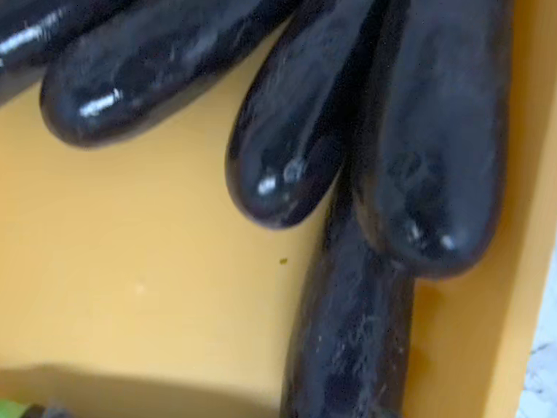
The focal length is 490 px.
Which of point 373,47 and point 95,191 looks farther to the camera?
point 95,191

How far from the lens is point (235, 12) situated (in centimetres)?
17.2

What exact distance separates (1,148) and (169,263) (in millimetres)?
94

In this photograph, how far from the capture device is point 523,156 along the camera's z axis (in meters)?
0.149

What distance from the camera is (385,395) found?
0.574 ft

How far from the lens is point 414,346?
18.7 cm

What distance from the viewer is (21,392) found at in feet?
0.706

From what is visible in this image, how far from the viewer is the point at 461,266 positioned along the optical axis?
145mm

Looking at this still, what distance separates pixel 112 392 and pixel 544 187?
180mm

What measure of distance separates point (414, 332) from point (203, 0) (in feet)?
0.444

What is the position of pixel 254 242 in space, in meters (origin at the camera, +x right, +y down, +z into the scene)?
(-0.011, 0.012, 0.211)

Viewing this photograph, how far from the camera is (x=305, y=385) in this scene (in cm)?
17.7

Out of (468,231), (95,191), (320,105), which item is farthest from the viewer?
(95,191)

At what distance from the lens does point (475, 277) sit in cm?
16.0

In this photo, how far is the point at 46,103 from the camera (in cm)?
17.1

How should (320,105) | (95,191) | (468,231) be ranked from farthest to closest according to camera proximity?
(95,191) > (320,105) > (468,231)

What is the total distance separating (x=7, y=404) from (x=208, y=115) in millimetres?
143

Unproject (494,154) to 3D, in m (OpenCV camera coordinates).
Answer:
(0.058, -0.015, 0.144)

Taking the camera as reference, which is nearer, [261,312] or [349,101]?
[349,101]

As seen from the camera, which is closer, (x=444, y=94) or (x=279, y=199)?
(x=444, y=94)

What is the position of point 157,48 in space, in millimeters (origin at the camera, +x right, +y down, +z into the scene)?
(-44, -54, 168)

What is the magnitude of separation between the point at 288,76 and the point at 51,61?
0.303 ft
